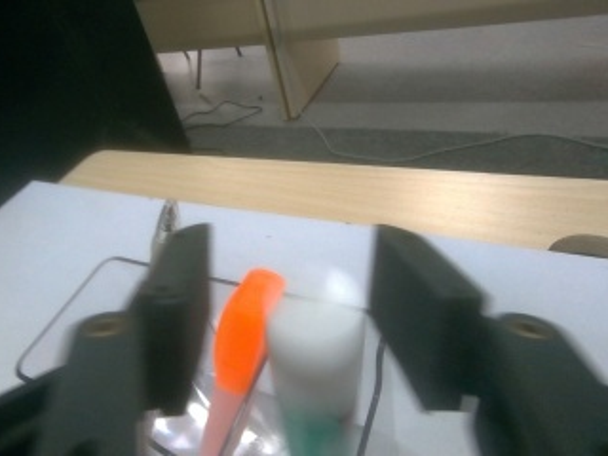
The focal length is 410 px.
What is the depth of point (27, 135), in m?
0.915
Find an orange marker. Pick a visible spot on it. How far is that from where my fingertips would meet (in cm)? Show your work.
Where the fingertips would meet: at (286, 252), depth ≈ 11.2 cm
Orange marker: at (238, 352), depth ≈ 14.1 cm
Ahead = object depth − fingertip depth = 14.1 − 11.2 = 2.9 cm
Right of the fingertips ≈ -1.4 cm
Down from the fingertips ≈ 3.6 cm
Straight-line distance = √(ahead² + right² + down²) = √(2.9² + (-1.4)² + 3.6²) = 4.8 cm
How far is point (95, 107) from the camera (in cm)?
108.9
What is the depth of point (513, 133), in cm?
135.2
